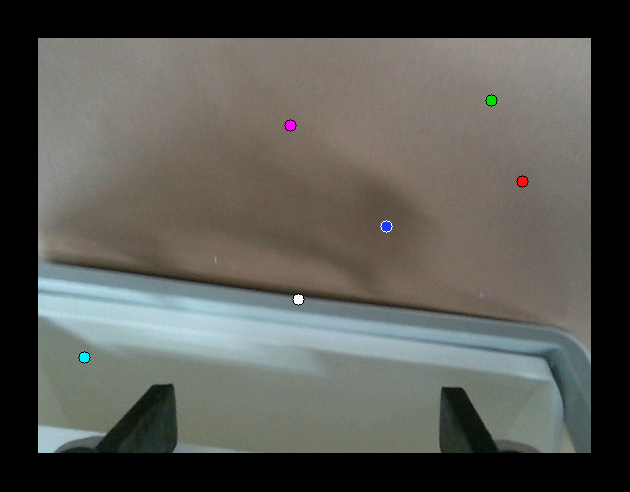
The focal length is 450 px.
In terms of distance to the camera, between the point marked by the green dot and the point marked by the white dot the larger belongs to the point marked by the white dot.
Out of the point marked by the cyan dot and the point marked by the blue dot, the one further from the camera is the point marked by the cyan dot.
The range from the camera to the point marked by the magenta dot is 6.7 inches.
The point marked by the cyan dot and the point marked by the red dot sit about 8.5 inches from each other.
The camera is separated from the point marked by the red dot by 6.7 inches.
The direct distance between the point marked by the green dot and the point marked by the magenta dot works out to 2.9 inches.
